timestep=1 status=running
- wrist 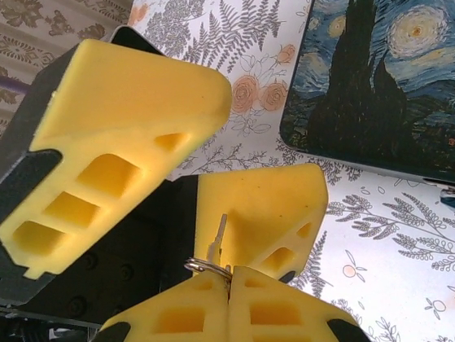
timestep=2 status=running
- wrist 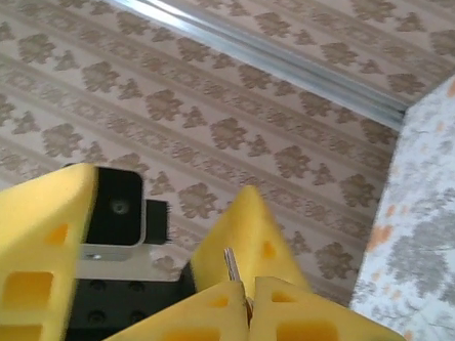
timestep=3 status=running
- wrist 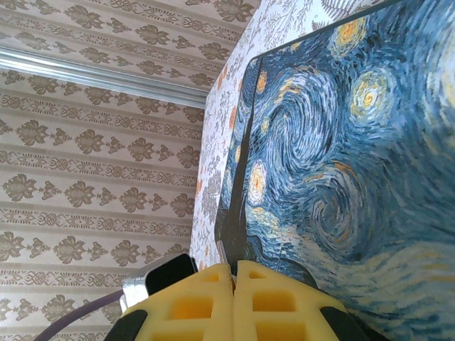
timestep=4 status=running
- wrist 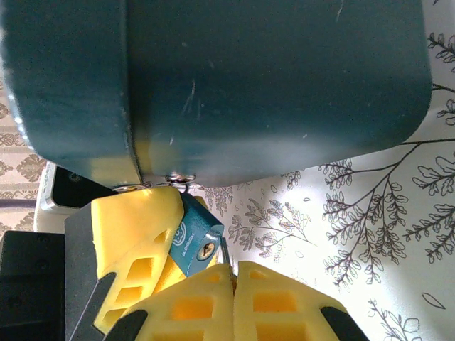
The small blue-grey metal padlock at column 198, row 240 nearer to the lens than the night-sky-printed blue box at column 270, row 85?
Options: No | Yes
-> No
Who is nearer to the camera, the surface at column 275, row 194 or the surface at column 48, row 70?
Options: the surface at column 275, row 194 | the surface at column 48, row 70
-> the surface at column 48, row 70
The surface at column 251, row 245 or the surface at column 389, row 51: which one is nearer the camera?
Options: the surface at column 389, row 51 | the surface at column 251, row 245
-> the surface at column 389, row 51
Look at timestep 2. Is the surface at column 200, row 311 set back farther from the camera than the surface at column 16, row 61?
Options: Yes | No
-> No
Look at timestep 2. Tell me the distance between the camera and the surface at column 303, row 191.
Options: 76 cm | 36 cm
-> 76 cm
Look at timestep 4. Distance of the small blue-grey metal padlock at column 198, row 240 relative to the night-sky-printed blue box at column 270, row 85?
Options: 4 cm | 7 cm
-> 7 cm
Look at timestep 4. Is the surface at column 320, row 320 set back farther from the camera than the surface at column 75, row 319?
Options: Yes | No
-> No
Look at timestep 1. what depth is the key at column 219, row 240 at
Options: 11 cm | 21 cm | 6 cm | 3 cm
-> 11 cm
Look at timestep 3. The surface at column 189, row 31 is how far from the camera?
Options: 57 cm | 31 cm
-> 57 cm
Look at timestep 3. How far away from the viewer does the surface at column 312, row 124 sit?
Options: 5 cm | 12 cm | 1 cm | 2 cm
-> 12 cm
